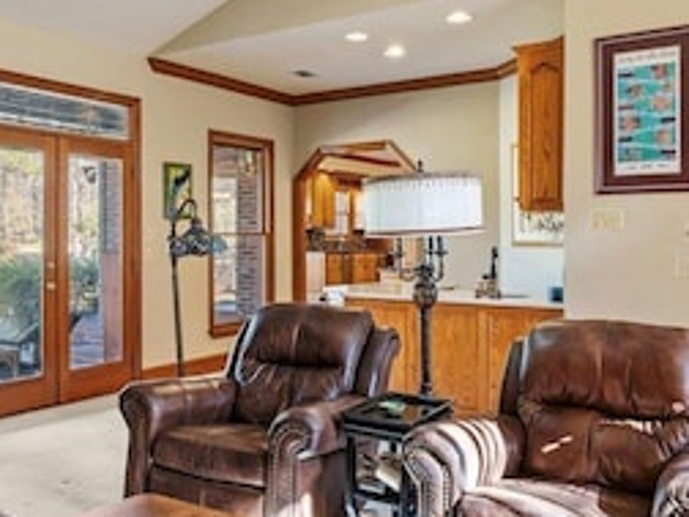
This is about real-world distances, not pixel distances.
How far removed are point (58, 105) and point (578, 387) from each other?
13.9 ft

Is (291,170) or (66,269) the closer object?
(66,269)

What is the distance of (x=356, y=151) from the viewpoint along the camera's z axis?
8.15 metres

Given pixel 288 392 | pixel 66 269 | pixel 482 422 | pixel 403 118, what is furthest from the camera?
pixel 403 118

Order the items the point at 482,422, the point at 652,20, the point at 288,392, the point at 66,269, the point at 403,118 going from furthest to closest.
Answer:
the point at 403,118 → the point at 66,269 → the point at 652,20 → the point at 288,392 → the point at 482,422

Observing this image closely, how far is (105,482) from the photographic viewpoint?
12.6ft

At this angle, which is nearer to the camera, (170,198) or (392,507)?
(392,507)

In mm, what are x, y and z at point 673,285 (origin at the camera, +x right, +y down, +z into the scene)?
(1697, 142, 4141)

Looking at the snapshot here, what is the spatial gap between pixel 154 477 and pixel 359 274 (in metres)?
7.55

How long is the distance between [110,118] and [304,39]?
5.38 ft

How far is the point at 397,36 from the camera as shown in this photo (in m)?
5.62

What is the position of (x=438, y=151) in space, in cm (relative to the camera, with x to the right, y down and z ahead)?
(83, -98, 705)

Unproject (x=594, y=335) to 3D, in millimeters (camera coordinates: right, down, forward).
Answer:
(920, 286, 2940)

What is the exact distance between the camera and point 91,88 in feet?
18.5

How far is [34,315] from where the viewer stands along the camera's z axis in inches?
208

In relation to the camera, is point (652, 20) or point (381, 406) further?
point (652, 20)

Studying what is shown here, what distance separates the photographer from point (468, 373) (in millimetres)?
5105

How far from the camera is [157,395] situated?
324 centimetres

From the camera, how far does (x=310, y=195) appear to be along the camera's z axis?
8061mm

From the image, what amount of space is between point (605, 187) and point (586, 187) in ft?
0.33

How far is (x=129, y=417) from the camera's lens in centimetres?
321

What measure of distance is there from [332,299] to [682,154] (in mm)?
2736

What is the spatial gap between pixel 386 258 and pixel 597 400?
7632 mm
